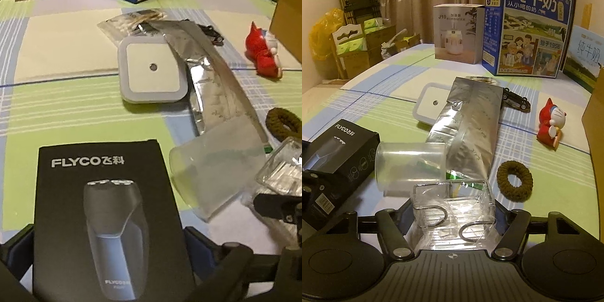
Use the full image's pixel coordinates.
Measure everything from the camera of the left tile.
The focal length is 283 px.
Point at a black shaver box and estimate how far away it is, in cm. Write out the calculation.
Pixel: (108, 217)
Opposite edges: (34, 224), (181, 227)
Size in pixels = √((181 − 34)² + (227 − 224)²) = 147 px
Actual size ≈ 7.5 cm
Depth = focal length × actual size ÷ size in pixels = 283 × 7.5 ÷ 147 = 14.4 cm
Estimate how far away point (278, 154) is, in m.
0.195
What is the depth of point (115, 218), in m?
0.140
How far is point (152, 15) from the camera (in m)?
0.343
